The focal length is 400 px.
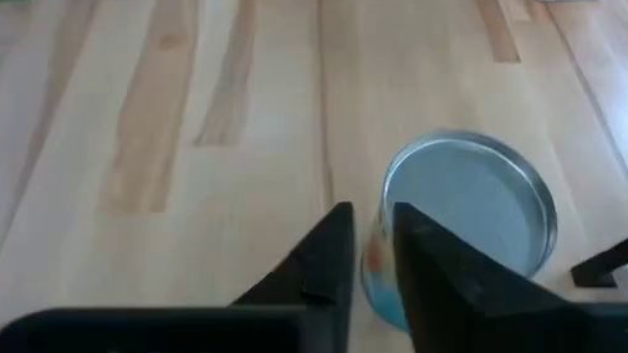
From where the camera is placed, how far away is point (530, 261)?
140 millimetres

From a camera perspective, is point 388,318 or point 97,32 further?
point 97,32

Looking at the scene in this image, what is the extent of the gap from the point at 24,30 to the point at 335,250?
365 mm

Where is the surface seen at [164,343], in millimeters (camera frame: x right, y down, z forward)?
(-13, 15, 37)

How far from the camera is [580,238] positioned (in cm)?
24.5

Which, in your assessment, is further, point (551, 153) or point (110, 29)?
point (110, 29)

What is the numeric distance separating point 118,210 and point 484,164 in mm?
209

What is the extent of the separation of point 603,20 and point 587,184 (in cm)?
18.6

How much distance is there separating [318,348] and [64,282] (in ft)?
0.768

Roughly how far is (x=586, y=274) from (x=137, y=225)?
0.260 metres

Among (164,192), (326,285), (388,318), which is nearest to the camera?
(326,285)

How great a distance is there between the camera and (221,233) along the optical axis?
24.7cm

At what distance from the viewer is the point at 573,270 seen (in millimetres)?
232

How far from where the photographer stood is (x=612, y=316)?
0.114ft

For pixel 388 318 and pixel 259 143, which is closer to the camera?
pixel 388 318

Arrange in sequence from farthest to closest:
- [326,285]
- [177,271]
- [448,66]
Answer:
[448,66] → [177,271] → [326,285]

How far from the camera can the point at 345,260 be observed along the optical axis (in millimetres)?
75

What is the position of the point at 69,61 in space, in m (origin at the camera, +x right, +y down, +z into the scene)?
(-0.183, -0.086, 0.313)

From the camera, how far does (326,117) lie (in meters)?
0.289

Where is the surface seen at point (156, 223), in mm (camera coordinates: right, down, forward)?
(-93, 27, 250)

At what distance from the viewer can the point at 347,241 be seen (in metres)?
0.083

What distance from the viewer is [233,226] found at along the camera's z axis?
24.8 centimetres

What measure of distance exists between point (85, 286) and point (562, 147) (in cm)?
31.5
